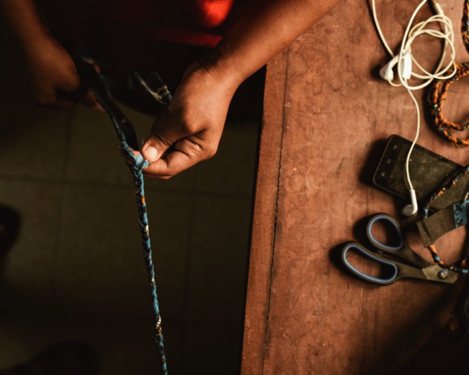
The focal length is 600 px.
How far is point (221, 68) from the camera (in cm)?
64.9
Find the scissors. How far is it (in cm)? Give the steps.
Position in the image: (394, 258)
Endpoints: (350, 242), (455, 280)
Size in the image = √((455 - 350)² + (280 - 242)²) = 112 px
Actual size ≈ 13.1 cm
Distance from the camera = focal length × actual size / size in the image = 600 × 13.1 / 112 = 70.2 cm
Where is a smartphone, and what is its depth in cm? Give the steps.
Position in the image: (419, 173)
Endpoints: (381, 159), (466, 192)
Size in the image = √((466 - 381)² + (192 - 159)²) = 91 px
Actual size ≈ 10.8 cm
Distance from the camera = focal length × actual size / size in the image = 600 × 10.8 / 91 = 71.2 cm
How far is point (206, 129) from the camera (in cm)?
66.6
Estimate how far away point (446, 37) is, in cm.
70.9
